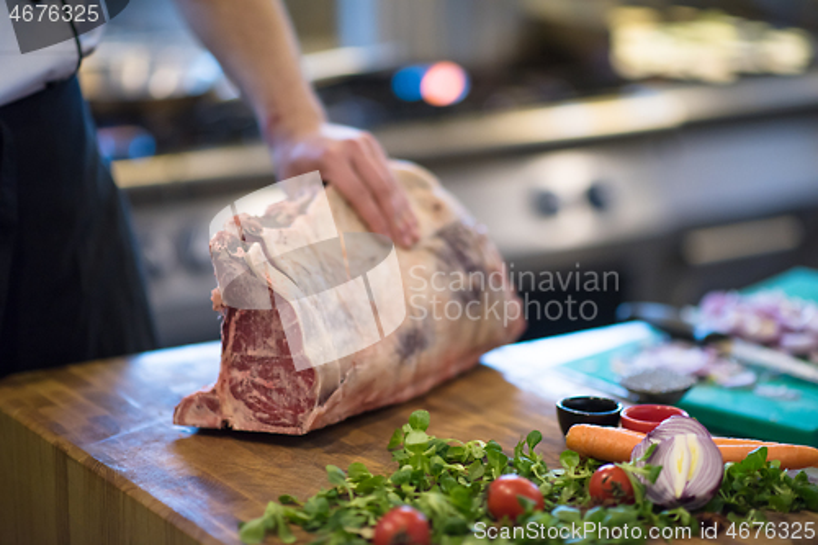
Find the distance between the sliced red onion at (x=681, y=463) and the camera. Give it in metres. about 1.008 m
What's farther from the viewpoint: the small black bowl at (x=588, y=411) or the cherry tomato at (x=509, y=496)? the small black bowl
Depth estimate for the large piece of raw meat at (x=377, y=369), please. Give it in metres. about 1.211 m
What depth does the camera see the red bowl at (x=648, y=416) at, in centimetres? about 116.3 cm
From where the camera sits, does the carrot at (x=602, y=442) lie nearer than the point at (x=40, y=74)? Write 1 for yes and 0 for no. 1
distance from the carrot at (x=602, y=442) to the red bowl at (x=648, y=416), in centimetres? about 9.0 cm
